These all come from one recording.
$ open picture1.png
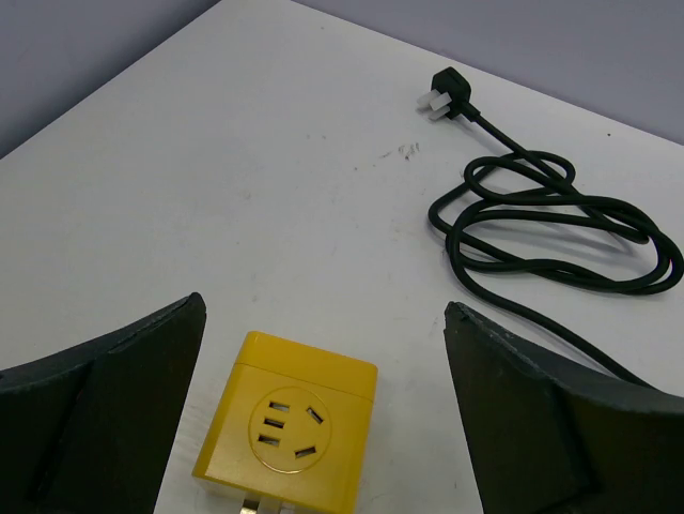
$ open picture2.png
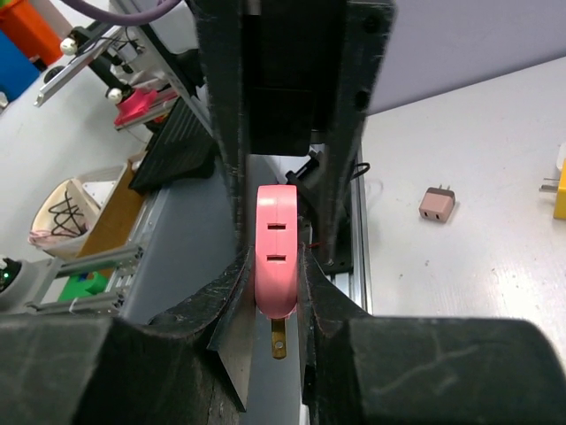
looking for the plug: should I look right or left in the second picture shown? Right.
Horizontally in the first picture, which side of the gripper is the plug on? Right.
